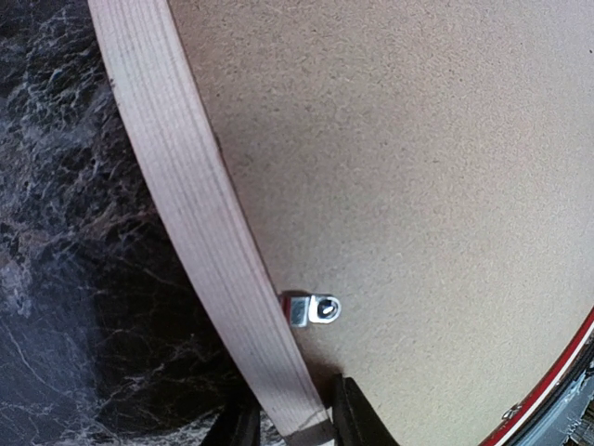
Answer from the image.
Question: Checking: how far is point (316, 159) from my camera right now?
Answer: Roughly 8.0cm.

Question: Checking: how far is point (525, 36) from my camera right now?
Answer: Roughly 9.8cm.

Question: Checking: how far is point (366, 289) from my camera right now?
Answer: Roughly 9.2cm.

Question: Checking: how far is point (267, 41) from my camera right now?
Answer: Roughly 7.1cm.

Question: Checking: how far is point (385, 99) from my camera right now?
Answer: Roughly 8.3cm.

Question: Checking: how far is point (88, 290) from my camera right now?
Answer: Roughly 7.2cm.

